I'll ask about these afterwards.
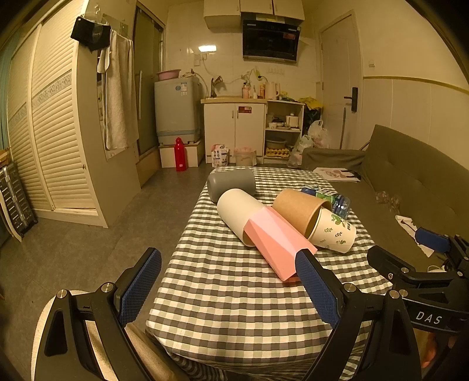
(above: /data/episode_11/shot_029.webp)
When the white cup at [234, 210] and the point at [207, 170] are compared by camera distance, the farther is the point at [207, 170].
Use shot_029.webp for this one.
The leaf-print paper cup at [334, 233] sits 9.9 in from the camera.
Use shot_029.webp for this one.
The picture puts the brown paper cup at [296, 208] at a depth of 11.4 in.
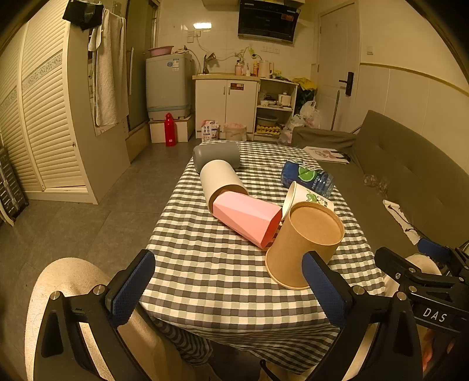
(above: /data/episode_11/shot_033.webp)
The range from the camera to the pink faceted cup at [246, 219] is 9.8 in.
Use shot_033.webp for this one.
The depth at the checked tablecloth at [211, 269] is 9.2 in.
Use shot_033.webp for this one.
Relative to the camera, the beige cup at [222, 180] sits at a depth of 11.4 in.
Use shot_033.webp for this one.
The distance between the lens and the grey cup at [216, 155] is 15.9 in.
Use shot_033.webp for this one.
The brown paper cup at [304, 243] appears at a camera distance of 6.8 in.
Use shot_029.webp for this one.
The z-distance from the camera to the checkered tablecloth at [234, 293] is 8.8 in.
